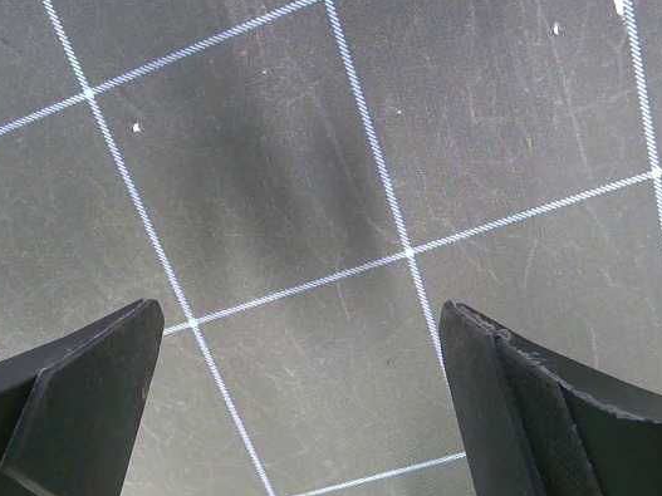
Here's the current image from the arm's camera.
The image puts pixel (529, 469) at a depth of 0.092 meters.
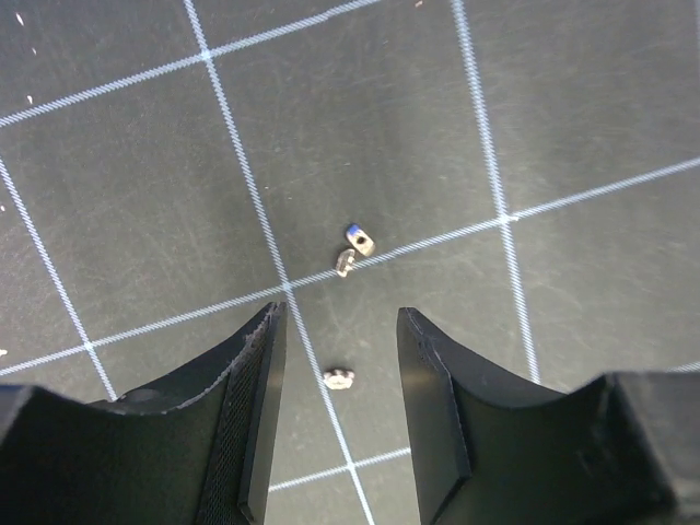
The image puts pixel (194, 338) at a depth of 0.214 meters.
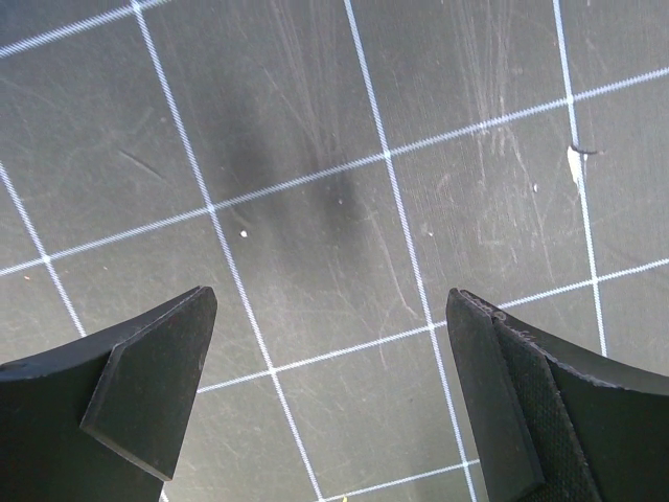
The image puts pixel (235, 47) at a depth of 0.213 meters.
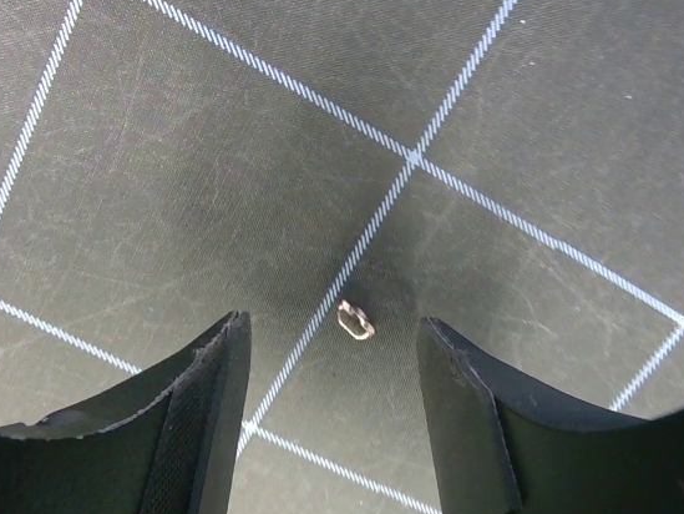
The image puts pixel (455, 240) at a depth of 0.156 meters.
